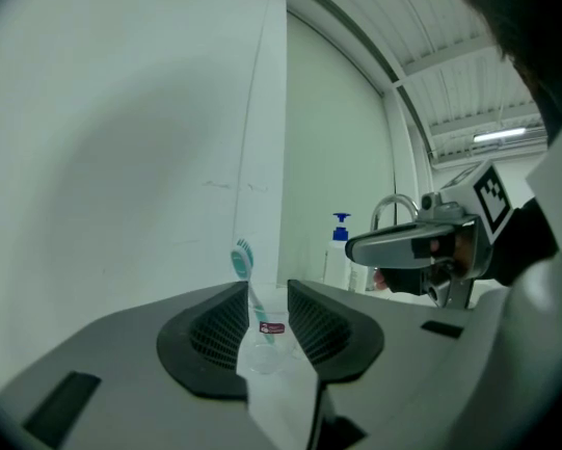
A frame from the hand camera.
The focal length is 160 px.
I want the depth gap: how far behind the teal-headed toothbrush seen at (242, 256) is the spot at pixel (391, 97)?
950 millimeters
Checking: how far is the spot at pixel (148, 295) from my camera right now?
180 millimeters
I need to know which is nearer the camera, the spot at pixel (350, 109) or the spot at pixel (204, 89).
the spot at pixel (204, 89)
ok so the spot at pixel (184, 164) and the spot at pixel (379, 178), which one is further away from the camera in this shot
the spot at pixel (379, 178)
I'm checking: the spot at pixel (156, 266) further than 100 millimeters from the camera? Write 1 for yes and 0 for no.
1
